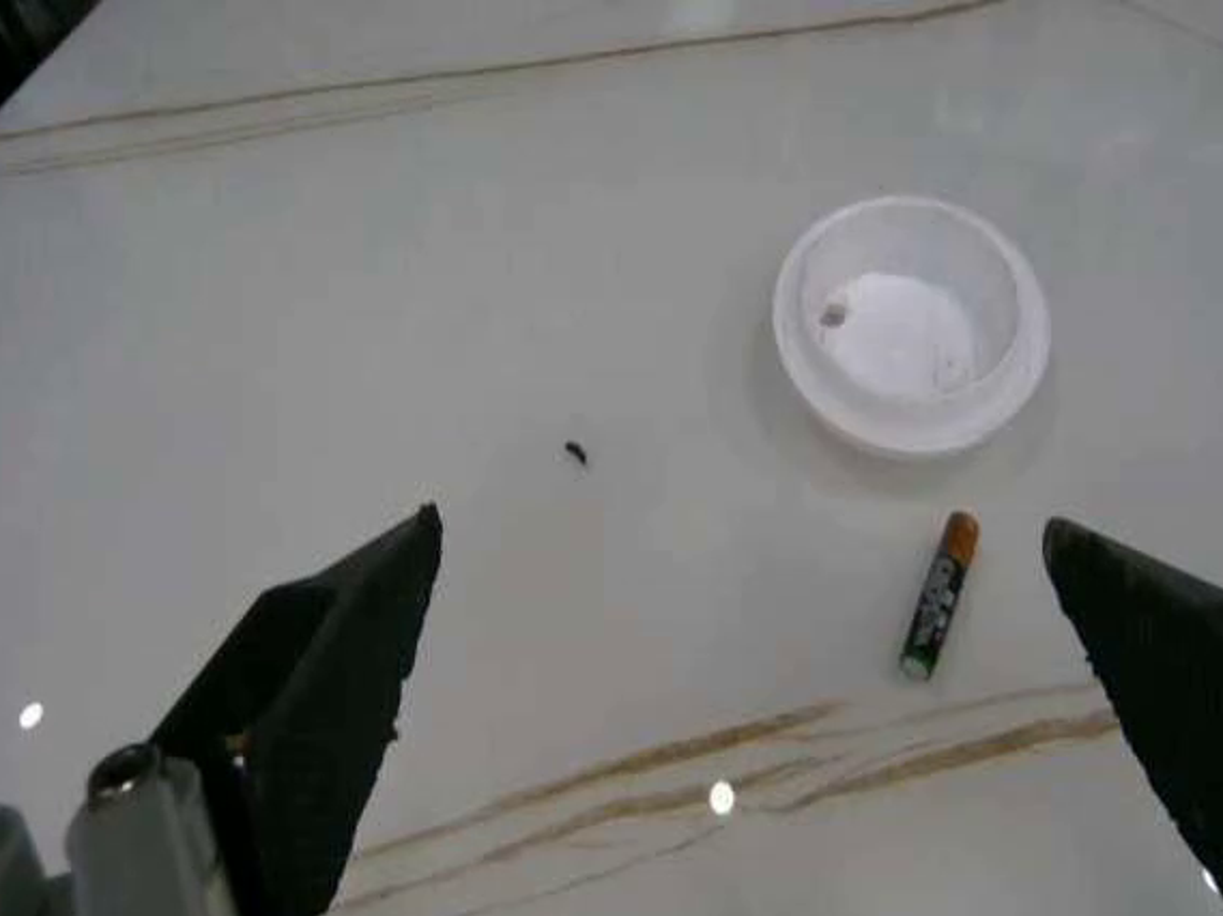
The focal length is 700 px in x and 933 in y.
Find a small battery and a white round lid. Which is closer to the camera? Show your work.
Small battery: pixel (936, 596), depth ≈ 19.5 cm
White round lid: pixel (912, 323), depth ≈ 24.4 cm
Compare the depths: 19.5 < 24.4
Closer to the camera: small battery
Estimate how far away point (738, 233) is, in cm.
28.2
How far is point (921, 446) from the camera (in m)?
0.216
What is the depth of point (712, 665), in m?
0.202
